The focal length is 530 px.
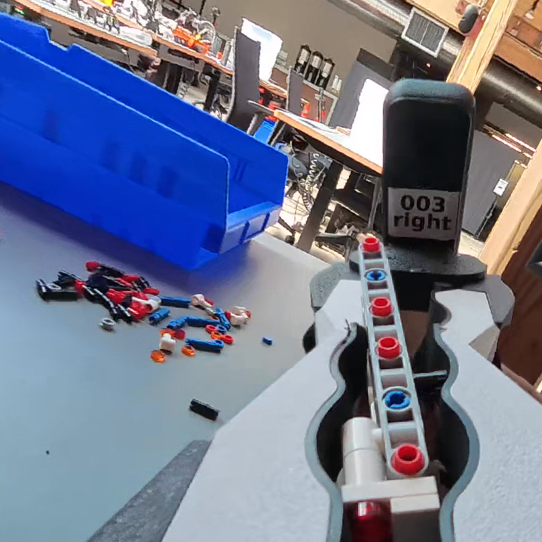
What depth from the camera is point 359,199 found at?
3.597 metres

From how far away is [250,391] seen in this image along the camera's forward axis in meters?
0.343

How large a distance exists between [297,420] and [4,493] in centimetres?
16.4

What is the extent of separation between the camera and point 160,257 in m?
0.500

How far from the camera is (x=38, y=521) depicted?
205mm

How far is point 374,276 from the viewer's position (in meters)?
0.148

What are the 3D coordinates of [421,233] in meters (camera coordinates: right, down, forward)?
(0.086, -0.021, 0.296)

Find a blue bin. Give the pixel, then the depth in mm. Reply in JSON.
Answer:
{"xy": [46, 117], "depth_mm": 491}

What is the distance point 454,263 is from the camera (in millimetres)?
272

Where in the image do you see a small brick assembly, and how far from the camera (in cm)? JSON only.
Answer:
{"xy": [395, 375], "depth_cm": 10.8}

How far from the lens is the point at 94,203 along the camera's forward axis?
0.503 meters

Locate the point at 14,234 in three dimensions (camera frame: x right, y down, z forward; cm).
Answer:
(-16.8, -1.7, 43.7)

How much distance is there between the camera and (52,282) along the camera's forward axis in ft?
1.243
